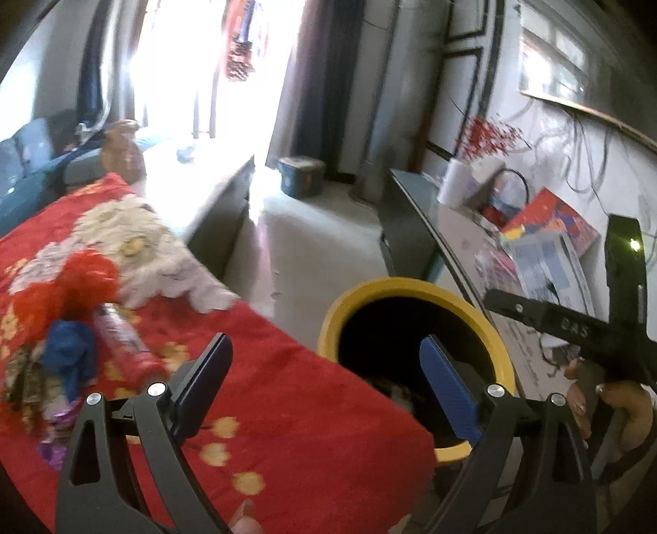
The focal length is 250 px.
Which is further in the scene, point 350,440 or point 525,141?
point 525,141

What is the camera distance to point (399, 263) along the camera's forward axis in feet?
3.318

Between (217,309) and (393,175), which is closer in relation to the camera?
(217,309)

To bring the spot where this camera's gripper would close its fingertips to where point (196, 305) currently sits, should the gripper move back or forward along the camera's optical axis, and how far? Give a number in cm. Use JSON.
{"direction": "forward", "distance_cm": 7.1}

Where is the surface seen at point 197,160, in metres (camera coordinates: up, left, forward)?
(0.503, 0.594, 0.976)

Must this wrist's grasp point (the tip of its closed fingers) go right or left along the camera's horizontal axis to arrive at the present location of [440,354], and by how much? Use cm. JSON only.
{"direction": "right", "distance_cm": 4.7}

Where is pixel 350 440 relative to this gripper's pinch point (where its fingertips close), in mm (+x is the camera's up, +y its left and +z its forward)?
(-75, -15, 4)

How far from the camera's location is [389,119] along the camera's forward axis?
4.693ft

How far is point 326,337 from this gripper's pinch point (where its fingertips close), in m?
0.143

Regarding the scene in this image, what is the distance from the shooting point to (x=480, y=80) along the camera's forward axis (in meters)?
0.884

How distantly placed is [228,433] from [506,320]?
22.14 inches

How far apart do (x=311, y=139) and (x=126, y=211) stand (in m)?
1.711

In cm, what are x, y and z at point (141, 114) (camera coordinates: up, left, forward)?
(154.9, 185.9, 164.2)

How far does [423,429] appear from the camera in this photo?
0.492ft

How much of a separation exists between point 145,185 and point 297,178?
1094 millimetres

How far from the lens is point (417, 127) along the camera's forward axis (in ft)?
4.933

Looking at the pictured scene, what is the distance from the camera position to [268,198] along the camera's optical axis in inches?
67.02

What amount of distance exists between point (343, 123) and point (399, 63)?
667 mm

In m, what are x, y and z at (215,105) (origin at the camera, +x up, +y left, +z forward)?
(1.495, 1.016, 1.783)

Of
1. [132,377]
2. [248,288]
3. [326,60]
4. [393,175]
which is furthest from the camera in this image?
[326,60]

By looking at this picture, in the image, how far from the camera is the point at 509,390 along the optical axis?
0.233 meters

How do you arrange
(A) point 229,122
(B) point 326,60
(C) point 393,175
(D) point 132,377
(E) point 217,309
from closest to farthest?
(D) point 132,377
(E) point 217,309
(C) point 393,175
(B) point 326,60
(A) point 229,122

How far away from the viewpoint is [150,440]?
42 millimetres

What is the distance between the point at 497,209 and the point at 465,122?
665 mm

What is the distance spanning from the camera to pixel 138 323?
17.6cm

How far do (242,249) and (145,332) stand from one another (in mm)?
1089

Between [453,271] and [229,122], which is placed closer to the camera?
[453,271]
